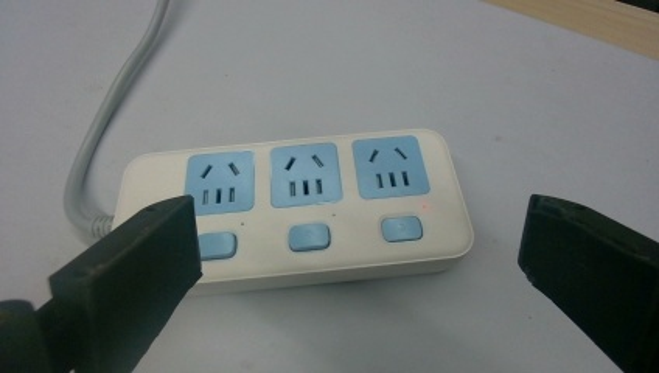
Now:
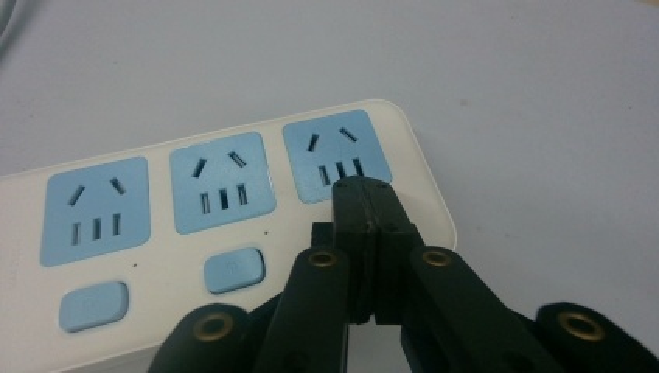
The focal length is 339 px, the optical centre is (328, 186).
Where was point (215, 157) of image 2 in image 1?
[302, 157]
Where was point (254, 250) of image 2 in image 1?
[324, 226]
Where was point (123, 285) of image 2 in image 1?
[234, 236]
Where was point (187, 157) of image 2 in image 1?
[282, 155]
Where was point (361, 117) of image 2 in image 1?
[412, 141]
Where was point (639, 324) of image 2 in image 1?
hidden
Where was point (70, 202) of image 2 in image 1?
[202, 176]
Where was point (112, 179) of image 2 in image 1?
[230, 163]
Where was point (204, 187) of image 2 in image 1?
[292, 177]
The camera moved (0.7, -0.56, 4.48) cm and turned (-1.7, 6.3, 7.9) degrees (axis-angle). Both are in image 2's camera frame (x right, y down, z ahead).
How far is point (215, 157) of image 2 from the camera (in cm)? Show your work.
Same point in image 1: (302, 157)
Lens distortion: small
Without the rotation = (302, 157) rotated by (1.7, -6.3, -7.9) degrees = (259, 153)
Parallax in x = 259 − 215 = 44 px
Pixels from centre = 259 − 328 = -69 px
Depth = (focal length × move right − pixels from centre × move ahead) ÷ parallax = (339 × 0.7 − (-69) × 4.48) ÷ 44 = (237.3 − (-309.12)) ÷ 44 = 546.42 ÷ 44 = 12.4 cm
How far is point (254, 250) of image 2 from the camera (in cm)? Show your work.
Same point in image 1: (324, 226)
Lens distortion: small
Without the rotation = (324, 226) rotated by (1.7, -6.3, -7.9) degrees = (292, 219)
Parallax in x = 292 − 254 = 38 px
Pixels from centre = 292 − 328 = -36 px
Depth = (focal length × move right − pixels from centre × move ahead) ÷ parallax = (339 × 0.7 − (-36) × 4.48) ÷ 38 = (237.3 − (-161.28)) ÷ 38 = 398.58 ÷ 38 = 10.5 cm
